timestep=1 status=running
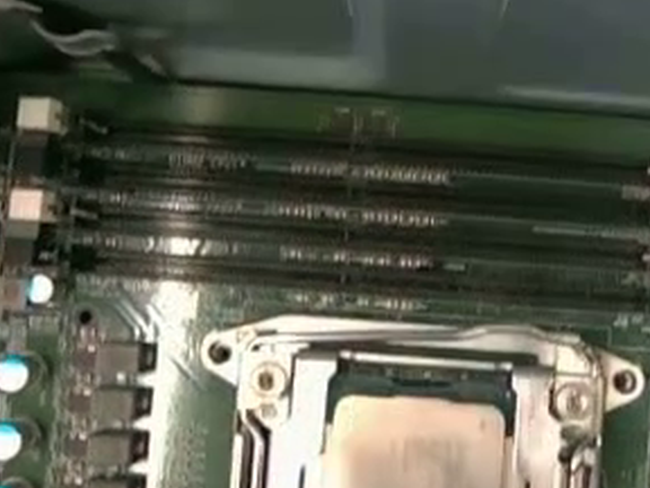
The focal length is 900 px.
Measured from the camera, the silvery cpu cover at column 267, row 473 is 202 mm away.
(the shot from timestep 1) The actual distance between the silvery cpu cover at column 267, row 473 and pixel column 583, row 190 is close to 97 mm.
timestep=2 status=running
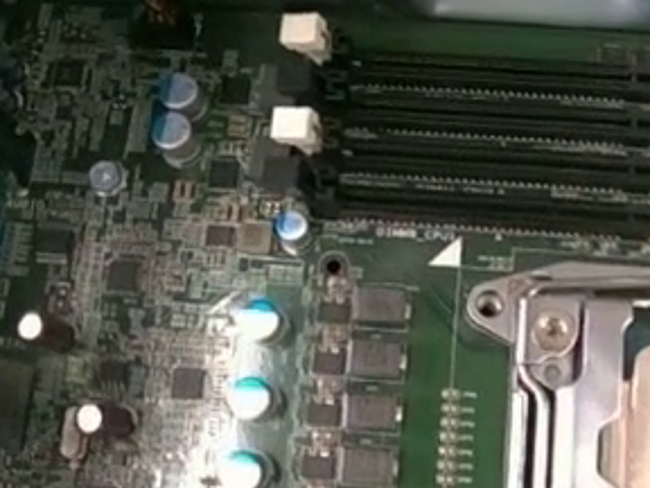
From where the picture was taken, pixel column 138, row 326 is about 186 mm away.
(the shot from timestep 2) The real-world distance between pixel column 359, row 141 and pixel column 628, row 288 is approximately 62 mm.
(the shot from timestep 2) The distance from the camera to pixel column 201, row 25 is 202 mm.
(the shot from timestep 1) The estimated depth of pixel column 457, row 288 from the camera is 206 mm.
